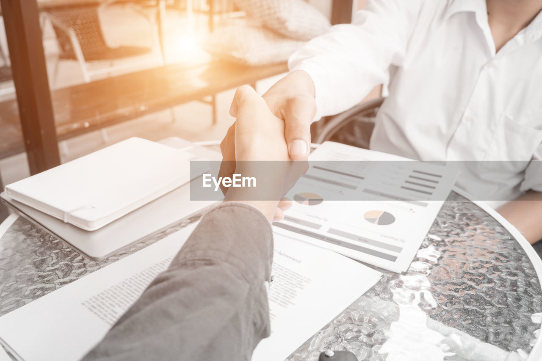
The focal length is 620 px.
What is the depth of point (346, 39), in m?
1.01
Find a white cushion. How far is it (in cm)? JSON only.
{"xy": [251, 45], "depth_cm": 162.0}
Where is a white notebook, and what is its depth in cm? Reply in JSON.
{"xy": [104, 183], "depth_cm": 76.2}
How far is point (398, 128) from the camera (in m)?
1.11
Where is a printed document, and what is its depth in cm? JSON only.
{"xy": [367, 204], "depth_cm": 80.7}
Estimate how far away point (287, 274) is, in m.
0.67
